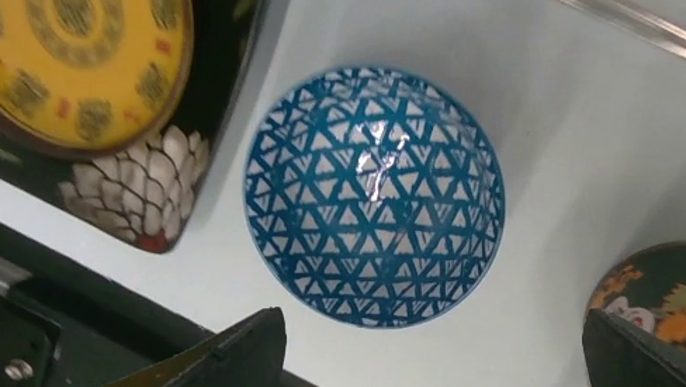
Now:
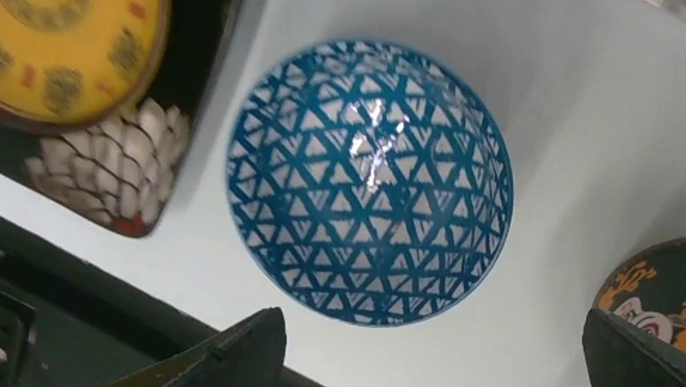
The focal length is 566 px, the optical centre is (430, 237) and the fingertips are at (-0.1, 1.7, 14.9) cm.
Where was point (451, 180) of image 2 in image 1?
[449, 194]
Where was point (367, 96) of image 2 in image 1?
[371, 118]
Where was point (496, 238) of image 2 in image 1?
[491, 242]
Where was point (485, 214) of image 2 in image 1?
[481, 222]
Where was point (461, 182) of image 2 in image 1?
[459, 194]
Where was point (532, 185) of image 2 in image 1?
[525, 195]
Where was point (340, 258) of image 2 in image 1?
[348, 267]
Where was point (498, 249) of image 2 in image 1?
[493, 252]
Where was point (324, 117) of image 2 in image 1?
[332, 138]
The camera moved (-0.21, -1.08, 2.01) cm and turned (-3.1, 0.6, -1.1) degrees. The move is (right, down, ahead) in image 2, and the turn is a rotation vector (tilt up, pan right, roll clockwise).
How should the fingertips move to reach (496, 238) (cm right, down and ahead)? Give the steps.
Match in image 1: (491, 242)
Lens distortion: small
With the camera's turn undone = (491, 242) rotated by (3.1, -0.6, 1.1) degrees = (485, 212)
Shift in y = 212 - 238 = -26 px
Pixels from centre = 212 - 237 = -25 px
Depth = (focal length * move down - pixels from centre * move ahead) / shift = (566 * (-1.08) - (-25) * 2.01) / (-26) = (-611.28 - (-50.25)) / (-26) = -561.03 / (-26) = 21.6 cm
Right of the camera = (x - centre x) * depth / focal length = (496 - 430) * 21.6 / 566 = 2.5 cm
Down from the camera = (y - centre y) * depth / focal length = (238 - 237) * 21.6 / 566 = 0.0 cm
Offset = (right, down, depth) - fingertips = (2.5, 0.0, 21.6) - (-0.1, 1.7, 14.9) = (2.6, -1.7, 6.7) cm
Between the fingers? no
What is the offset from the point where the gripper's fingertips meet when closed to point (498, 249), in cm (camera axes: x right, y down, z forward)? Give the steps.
Match in image 1: (493, 252)
Lens distortion: small
With the camera's turn undone = (493, 252) rotated by (3.1, -0.6, 1.1) degrees = (487, 223)
Shift in y = 223 - 249 = -26 px
Pixels from centre = 223 - 237 = -14 px
Depth = (focal length * move down - pixels from centre * move ahead) / shift = (566 * (-1.08) - (-14) * 2.01) / (-26) = (-611.28 - (-28.14)) / (-26) = -583.14 / (-26) = 22.4 cm
Right of the camera = (x - centre x) * depth / focal length = (498 - 430) * 22.4 / 566 = 2.7 cm
Down from the camera = (y - centre y) * depth / focal length = (249 - 237) * 22.4 / 566 = 0.5 cm
Offset = (right, down, depth) - fingertips = (2.7, 0.5, 22.4) - (-0.1, 1.7, 14.9) = (2.8, -1.2, 7.5) cm
Between the fingers? no
